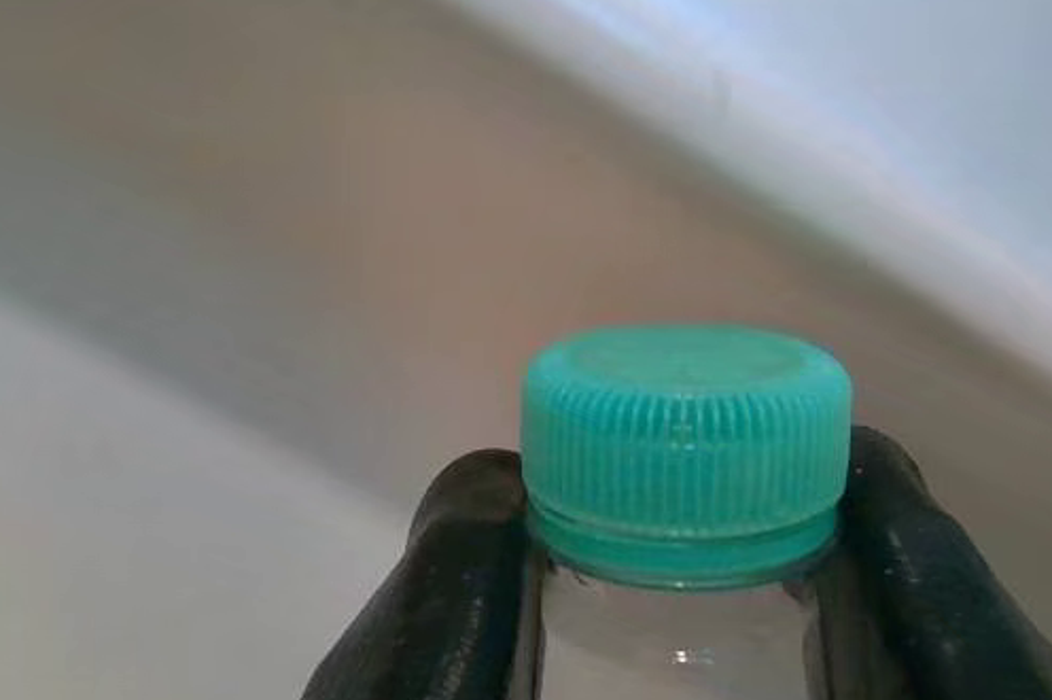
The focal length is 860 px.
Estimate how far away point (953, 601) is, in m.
0.065
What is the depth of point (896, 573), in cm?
6.8
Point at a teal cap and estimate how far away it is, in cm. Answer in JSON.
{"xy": [688, 448], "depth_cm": 6.7}
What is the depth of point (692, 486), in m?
0.068
